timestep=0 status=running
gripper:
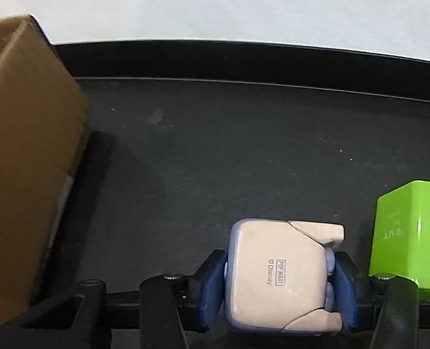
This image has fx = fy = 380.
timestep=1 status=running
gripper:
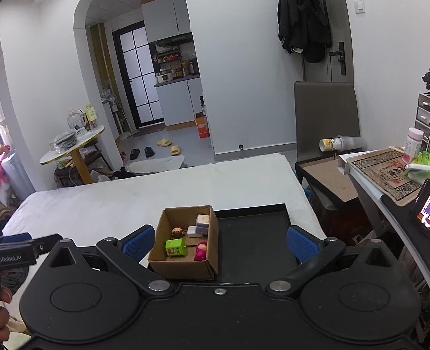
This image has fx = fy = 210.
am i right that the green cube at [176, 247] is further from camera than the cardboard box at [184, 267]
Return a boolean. True
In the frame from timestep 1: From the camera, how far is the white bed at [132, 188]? About 96.7 cm.
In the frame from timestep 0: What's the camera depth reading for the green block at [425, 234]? About 13.8 cm.
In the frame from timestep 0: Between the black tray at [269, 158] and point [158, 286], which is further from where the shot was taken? The black tray at [269, 158].
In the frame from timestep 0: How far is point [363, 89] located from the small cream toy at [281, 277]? About 16.2 cm.
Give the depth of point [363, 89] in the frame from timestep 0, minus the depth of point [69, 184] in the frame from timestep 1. -135.4 cm.
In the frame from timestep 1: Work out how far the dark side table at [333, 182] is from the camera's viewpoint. About 74.7 cm.
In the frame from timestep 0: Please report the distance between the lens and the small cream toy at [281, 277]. About 11.7 cm.
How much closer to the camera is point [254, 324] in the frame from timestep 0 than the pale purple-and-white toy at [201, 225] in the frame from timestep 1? 46.4 cm.
